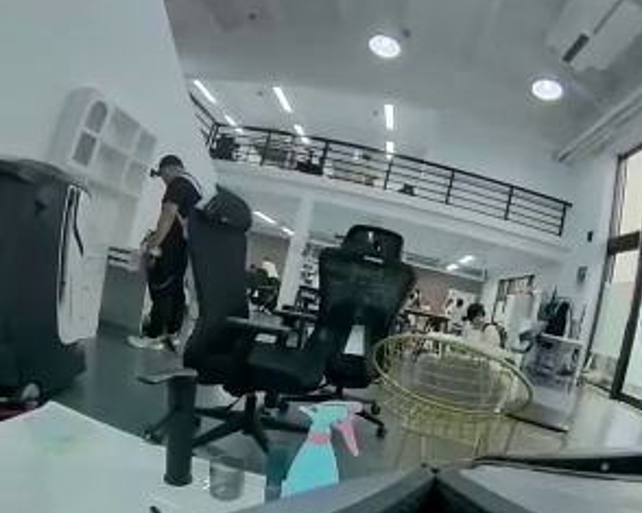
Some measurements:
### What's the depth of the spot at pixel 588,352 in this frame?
I'd estimate 157.9 in.

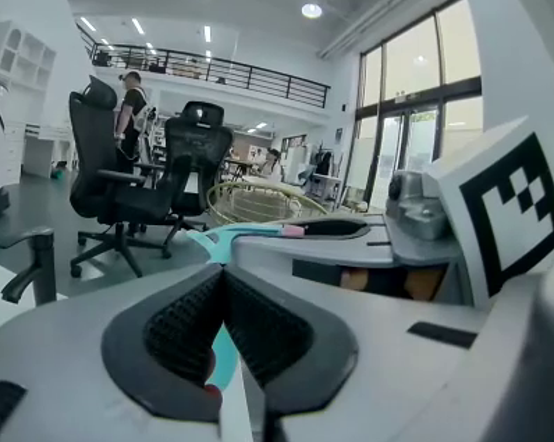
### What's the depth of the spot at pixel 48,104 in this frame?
I'd estimate 56.5 in.

